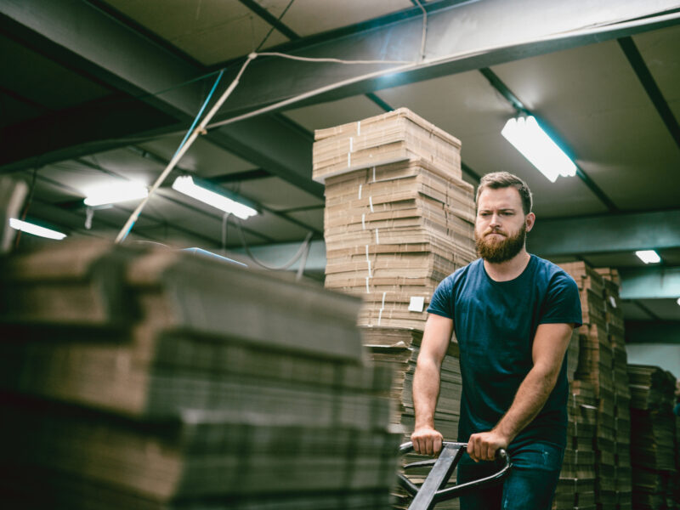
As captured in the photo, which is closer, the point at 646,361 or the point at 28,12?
the point at 28,12

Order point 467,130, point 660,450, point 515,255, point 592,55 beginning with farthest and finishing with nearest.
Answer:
point 660,450
point 467,130
point 592,55
point 515,255

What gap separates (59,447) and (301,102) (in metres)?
5.24

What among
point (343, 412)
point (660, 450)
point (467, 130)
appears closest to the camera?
point (343, 412)

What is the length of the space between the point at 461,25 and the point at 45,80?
4923mm

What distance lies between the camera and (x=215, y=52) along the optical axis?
20.5ft

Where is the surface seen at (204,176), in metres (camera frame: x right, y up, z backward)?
(-2.18, 1.27, -9.90)

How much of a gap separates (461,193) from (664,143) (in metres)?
3.85

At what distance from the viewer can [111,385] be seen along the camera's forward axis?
0.81m

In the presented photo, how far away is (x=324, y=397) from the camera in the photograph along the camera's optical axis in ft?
3.25

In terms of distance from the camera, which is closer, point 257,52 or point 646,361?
point 257,52

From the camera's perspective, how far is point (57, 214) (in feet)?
40.8

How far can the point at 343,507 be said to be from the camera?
1000 mm

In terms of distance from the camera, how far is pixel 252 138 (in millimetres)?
7453

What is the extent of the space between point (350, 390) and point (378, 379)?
0.22 feet

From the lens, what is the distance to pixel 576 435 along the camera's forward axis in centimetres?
655

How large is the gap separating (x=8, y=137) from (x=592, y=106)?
24.8 feet

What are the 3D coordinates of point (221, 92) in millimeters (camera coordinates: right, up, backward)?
(-1237, 1698, -6406)

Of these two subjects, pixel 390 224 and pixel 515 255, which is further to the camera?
pixel 390 224

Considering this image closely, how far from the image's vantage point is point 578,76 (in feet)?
20.5

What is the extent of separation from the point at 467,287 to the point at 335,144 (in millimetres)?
2161

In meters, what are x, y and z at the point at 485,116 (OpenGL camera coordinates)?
(1.68, 1.59, -7.08)

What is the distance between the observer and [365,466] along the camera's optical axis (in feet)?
3.39
